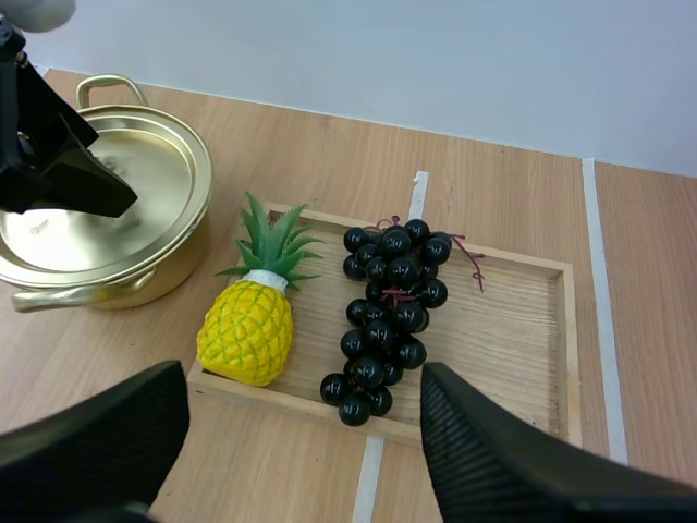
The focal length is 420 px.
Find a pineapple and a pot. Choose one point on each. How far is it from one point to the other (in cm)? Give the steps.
Pineapple: pixel (245, 337), depth ≈ 25.7 cm
Pot: pixel (69, 258), depth ≈ 27.5 cm
Offset across the image ≈ 13.0 cm
Depth offset = 27.5 − 25.7 = 1.8 cm
Straight-line distance = √(offset across the image² + depth offset²) = √(13.0² + 1.8²) = 13.1 cm
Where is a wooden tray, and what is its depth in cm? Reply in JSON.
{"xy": [506, 338], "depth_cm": 32.1}
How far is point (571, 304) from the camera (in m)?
0.321
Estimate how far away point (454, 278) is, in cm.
34.7
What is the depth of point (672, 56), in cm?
33.2
